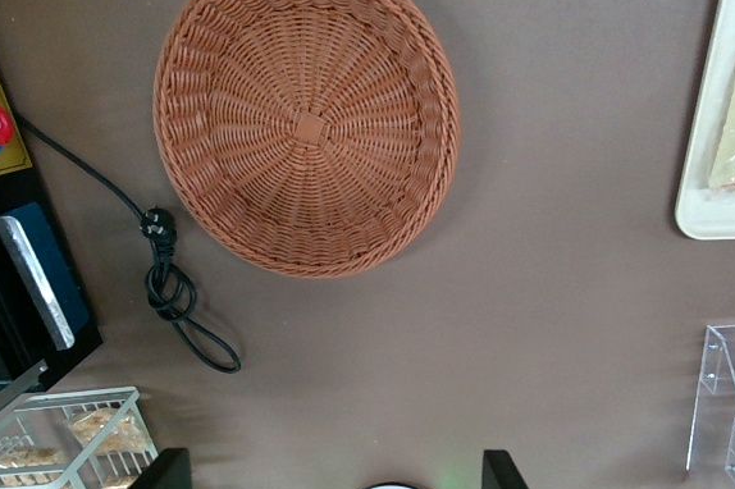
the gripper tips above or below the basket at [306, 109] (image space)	Below
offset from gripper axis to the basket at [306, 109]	Left: 6 cm and up: 18 cm
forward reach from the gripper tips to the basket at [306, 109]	37 cm
